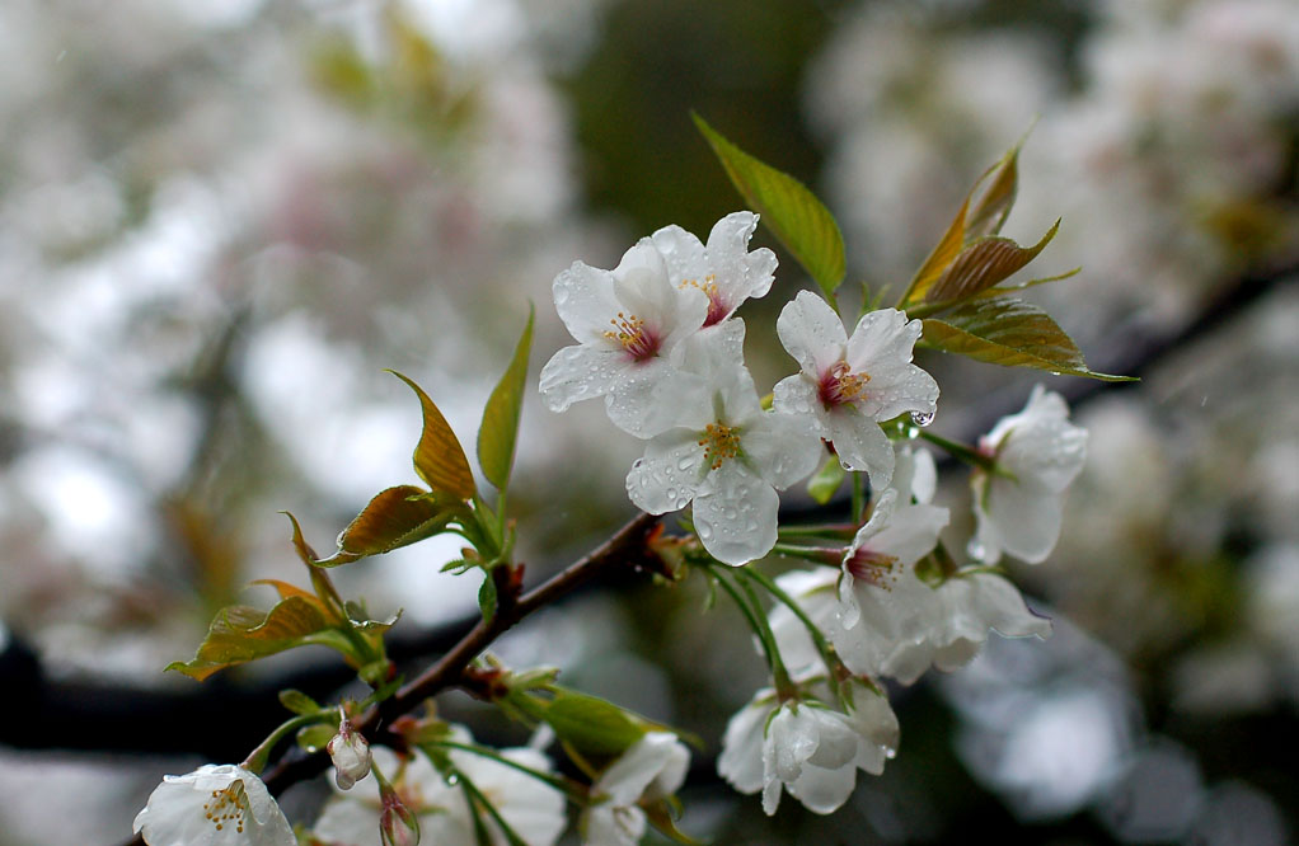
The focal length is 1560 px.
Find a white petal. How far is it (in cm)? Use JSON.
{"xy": [735, 515], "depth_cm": 23.3}
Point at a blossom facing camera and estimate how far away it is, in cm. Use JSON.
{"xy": [722, 451], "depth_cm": 23.3}
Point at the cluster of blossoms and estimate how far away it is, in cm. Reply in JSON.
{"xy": [779, 445], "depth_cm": 23.3}
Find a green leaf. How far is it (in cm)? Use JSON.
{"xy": [1011, 339], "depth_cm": 24.2}
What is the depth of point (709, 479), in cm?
23.2
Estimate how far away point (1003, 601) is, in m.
0.26
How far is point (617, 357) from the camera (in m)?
0.24
